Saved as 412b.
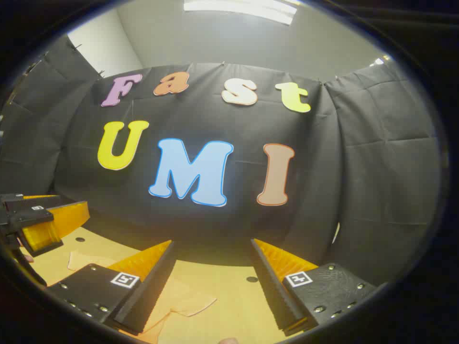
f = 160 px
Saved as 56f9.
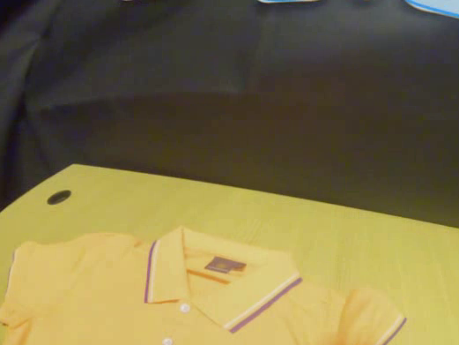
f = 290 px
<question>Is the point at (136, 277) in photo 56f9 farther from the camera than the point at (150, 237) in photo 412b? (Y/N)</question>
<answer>N</answer>
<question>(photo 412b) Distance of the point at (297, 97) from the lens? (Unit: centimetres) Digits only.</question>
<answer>67.6</answer>
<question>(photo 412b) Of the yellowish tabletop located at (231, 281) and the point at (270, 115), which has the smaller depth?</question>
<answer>yellowish tabletop located at (231, 281)</answer>
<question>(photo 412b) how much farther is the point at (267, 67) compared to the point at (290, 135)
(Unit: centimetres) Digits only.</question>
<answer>10.2</answer>
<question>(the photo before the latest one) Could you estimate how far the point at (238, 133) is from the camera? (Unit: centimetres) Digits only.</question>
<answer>64.7</answer>
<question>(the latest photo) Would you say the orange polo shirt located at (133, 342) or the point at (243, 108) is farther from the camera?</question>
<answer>point at (243, 108)</answer>
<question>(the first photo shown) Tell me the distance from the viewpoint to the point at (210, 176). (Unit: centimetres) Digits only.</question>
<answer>61.2</answer>
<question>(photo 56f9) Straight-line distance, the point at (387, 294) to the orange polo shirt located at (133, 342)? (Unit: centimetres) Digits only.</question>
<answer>25.4</answer>
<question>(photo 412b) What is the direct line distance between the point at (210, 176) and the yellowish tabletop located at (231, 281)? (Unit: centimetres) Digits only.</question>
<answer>50.7</answer>
